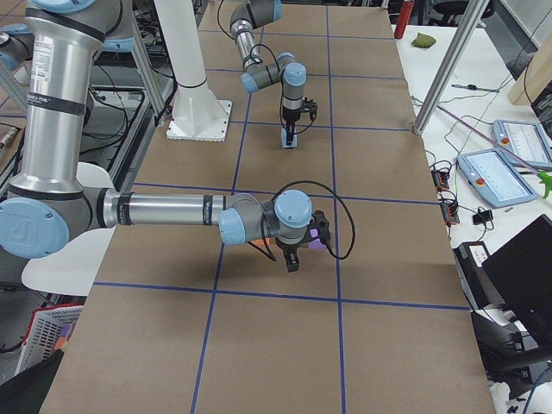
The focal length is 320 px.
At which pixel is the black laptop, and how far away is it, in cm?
(521, 269), 86.6 cm
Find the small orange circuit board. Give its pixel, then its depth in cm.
(441, 178), 137.7 cm
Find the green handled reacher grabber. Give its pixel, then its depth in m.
(546, 178), 1.314 m
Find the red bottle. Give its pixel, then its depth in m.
(404, 15), 1.983 m
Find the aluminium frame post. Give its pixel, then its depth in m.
(451, 66), 1.155 m
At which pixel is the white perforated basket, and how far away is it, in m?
(50, 327), 1.657 m
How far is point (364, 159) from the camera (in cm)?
134.9
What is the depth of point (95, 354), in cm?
91.6
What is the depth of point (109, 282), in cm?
103.4
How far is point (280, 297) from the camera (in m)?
1.008
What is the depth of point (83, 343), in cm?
92.8
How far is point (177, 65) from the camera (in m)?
1.200
